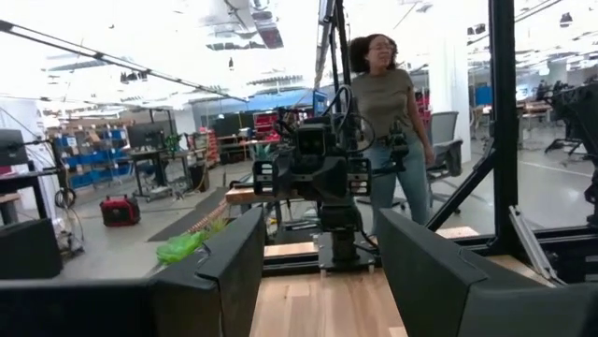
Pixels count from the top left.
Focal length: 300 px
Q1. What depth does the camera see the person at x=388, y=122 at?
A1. 6.3 feet, roughly.

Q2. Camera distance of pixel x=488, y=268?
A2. 0.2 feet from the camera.

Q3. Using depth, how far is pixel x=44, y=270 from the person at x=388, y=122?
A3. Looks like 11.4 feet.

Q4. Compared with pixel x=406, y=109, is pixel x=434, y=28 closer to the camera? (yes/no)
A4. No.

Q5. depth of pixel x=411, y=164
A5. I'd say 6.4 feet.

